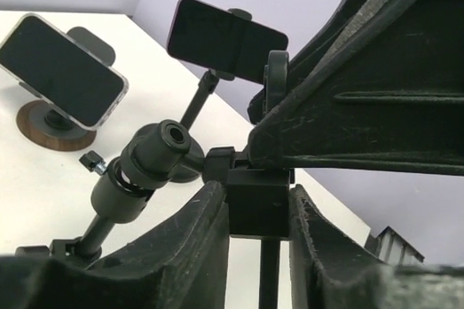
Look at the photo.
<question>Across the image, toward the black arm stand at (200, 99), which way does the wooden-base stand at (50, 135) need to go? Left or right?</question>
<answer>right</answer>
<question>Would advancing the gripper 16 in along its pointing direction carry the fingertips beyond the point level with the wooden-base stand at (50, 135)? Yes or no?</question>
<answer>yes</answer>
